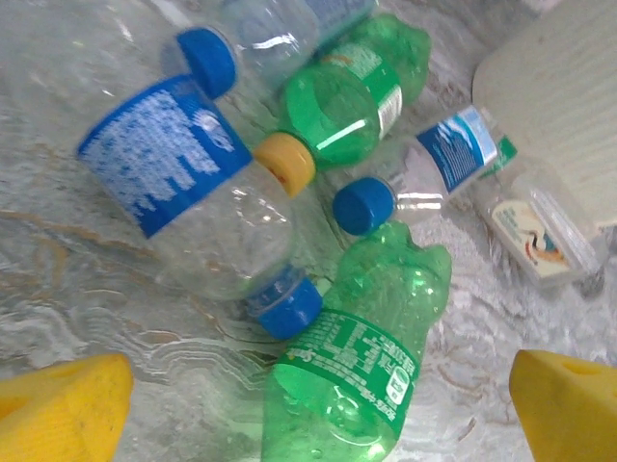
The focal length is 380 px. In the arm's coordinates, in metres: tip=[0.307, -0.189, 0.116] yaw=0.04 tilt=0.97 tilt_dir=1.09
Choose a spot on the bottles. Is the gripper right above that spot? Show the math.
Bottles: at (339, 117)
Spot straight below the gripper: (189, 371)
Gap right in the image: about 0.044 m
Gap up in the image: about 0.120 m
Image right, in the arm's axes = (cos(yaw), sin(yaw)) = (cos(0.04), sin(0.04)) = (0.999, 0.040)
Image up, in the arm's axes = (-sin(yaw), cos(yaw)) = (-0.040, 0.999)
Move = gap right * image right + gap up * image up = 0.044 * (0.999, 0.040) + 0.120 * (-0.040, 0.999) = (0.039, 0.122) m
Target = tip + move = (0.307, -0.189) + (0.039, 0.122) = (0.346, -0.067) m
Distance to move = sqrt(0.039^2 + 0.122^2) = 0.128 m
Lined up (within 0.02 m)? 0.128 >= 0.02, so no
